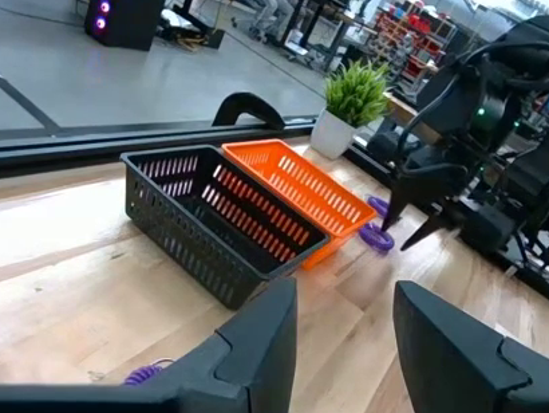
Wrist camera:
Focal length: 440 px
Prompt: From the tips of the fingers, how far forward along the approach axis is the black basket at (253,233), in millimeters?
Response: Roughly 296 mm

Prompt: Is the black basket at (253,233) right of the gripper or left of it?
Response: Left

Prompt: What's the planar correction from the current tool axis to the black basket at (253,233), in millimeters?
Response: Left by 71 mm, then down by 94 mm

